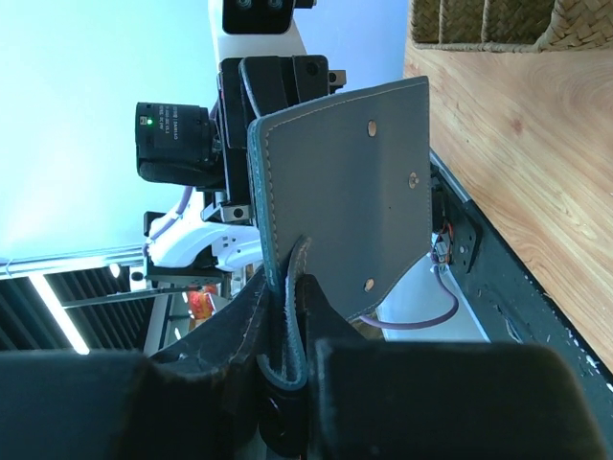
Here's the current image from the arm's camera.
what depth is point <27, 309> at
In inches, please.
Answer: I'd estimate 109.3 inches.
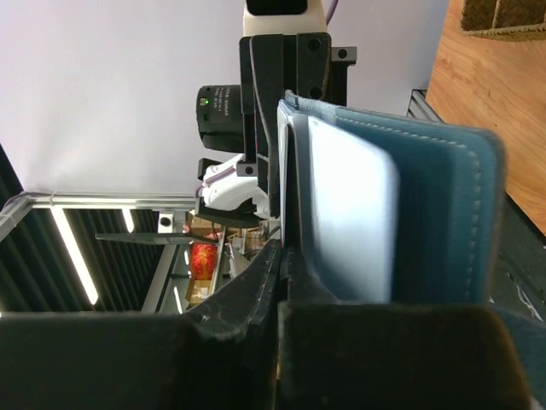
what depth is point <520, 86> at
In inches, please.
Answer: I'd estimate 16.4 inches.
